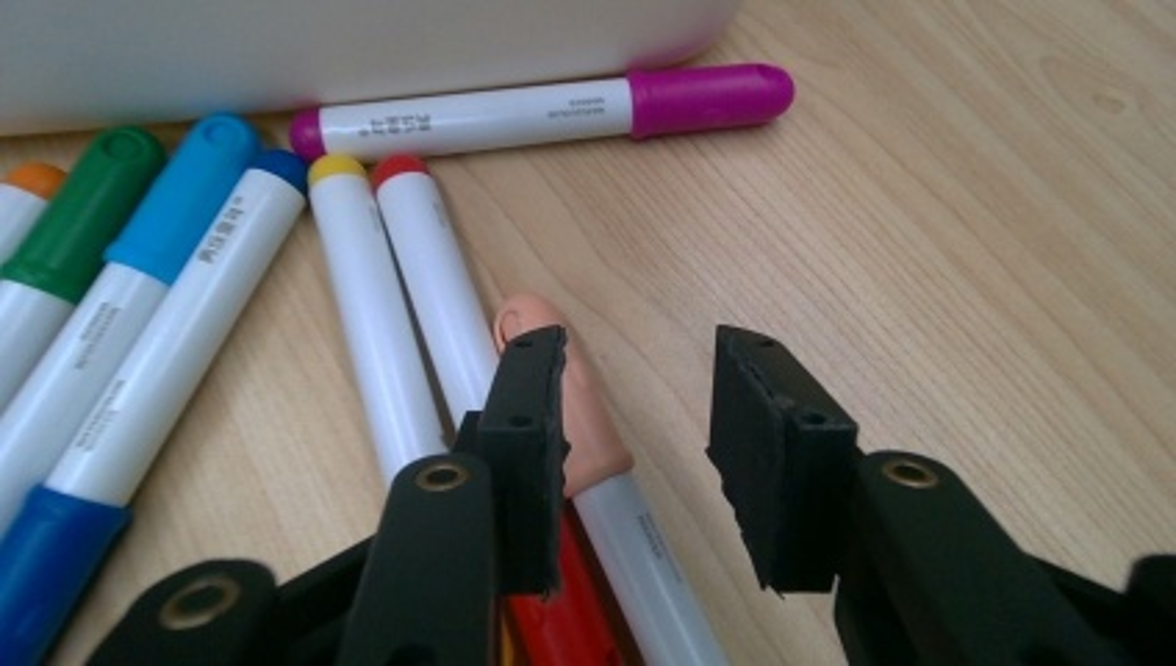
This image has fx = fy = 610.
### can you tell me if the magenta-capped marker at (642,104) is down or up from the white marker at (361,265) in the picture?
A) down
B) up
B) up

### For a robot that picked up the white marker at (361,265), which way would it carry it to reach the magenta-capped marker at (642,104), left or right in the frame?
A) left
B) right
B) right

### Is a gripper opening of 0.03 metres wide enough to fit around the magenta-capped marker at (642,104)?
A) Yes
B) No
A) Yes

